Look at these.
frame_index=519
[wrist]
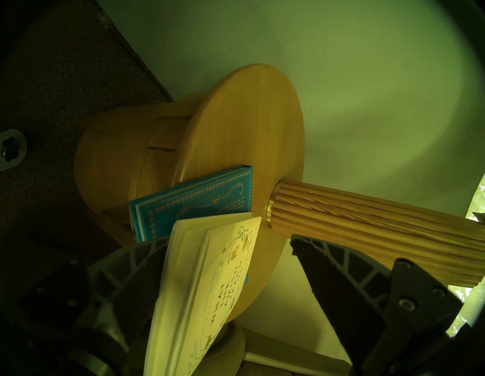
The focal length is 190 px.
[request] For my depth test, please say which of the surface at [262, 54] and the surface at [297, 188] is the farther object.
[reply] surface at [262, 54]
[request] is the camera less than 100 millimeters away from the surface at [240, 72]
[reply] no
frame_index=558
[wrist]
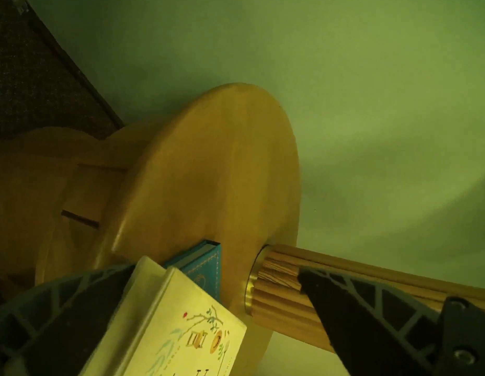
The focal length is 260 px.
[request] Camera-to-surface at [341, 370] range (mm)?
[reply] 876
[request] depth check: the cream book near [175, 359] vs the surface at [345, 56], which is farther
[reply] surface at [345, 56]
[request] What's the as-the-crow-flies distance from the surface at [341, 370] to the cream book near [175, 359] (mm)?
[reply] 1027
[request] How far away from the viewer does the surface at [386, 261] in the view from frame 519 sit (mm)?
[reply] 256
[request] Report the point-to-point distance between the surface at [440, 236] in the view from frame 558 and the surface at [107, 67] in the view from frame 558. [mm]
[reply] 1050
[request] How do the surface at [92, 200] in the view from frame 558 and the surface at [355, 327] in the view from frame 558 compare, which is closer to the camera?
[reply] surface at [355, 327] in the view from frame 558
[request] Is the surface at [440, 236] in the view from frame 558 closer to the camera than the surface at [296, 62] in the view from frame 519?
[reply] no
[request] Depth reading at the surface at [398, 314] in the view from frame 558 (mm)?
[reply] 73
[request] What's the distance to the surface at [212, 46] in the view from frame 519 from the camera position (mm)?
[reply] 484
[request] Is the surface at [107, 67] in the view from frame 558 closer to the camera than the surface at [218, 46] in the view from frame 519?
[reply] no
